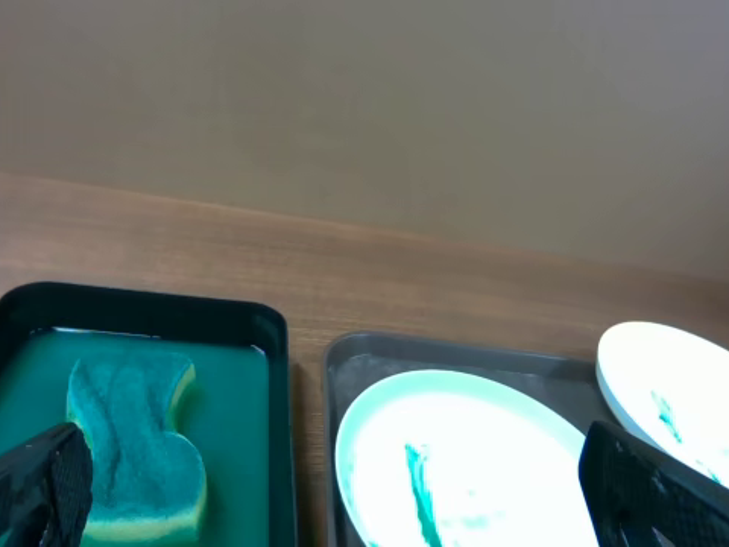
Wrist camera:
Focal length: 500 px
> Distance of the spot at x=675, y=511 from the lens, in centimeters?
Estimated at 7.2 centimeters.
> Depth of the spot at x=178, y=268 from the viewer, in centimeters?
Depth: 45.3 centimeters.
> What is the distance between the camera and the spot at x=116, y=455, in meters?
The camera is 0.235 meters from the spot at x=116, y=455.
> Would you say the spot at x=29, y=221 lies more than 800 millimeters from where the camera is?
No.
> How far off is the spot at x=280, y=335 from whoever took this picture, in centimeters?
It's 35.1 centimeters away.
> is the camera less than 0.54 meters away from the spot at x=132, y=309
Yes.
